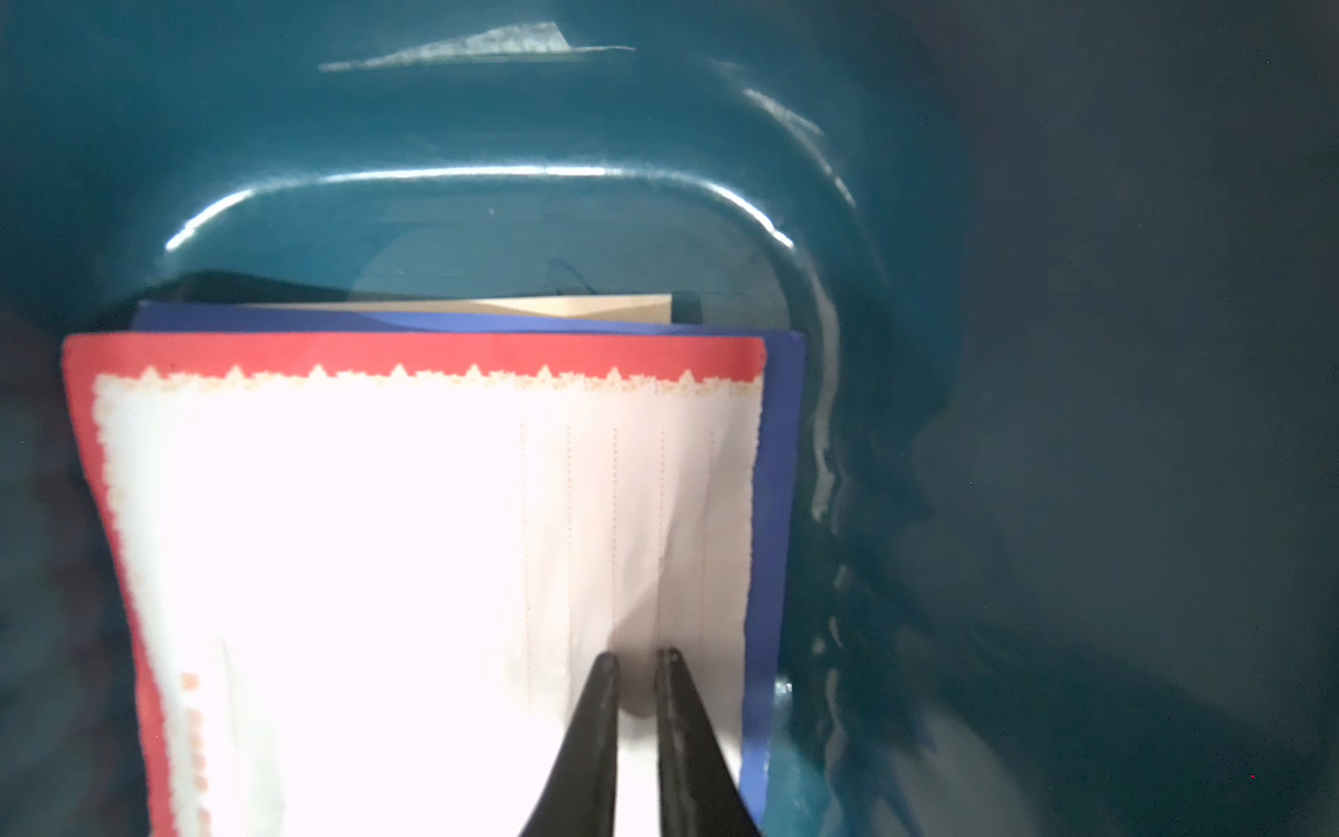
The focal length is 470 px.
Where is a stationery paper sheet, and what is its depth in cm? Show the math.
Location: (495, 495)
Opposite edges: (123, 585), (748, 585)
Size in the image = 748 - 123 = 625 px
True size: about 11.5 cm
Distance = focal length * true size / size in the image = 470 * 11.5 / 625 = 8.6 cm
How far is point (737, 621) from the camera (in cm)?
9.9
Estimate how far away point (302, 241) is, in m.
0.083
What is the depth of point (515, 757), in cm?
10.0
